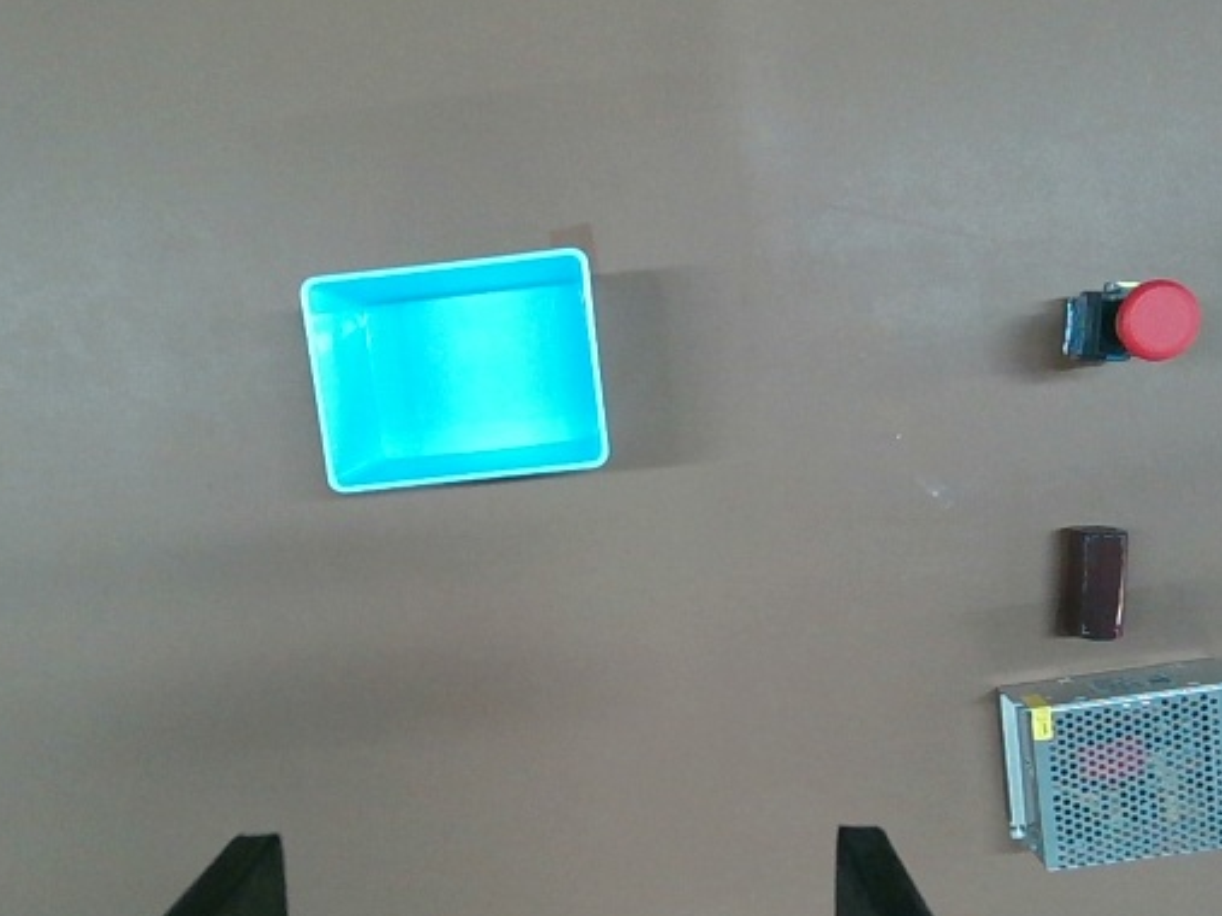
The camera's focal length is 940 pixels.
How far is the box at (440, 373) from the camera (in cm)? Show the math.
Real size ≈ 15.4 cm
Opposite edges: (314, 388), (600, 356)
Apparent size = sqrt((600 - 314)^2 + (388 - 356)^2) = 288 px
Distance = focal length * real size / apparent size = 940 * 15.4 / 288 = 50.3 cm
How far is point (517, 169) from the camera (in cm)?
52.1
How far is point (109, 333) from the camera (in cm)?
54.1
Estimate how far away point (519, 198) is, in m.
0.523
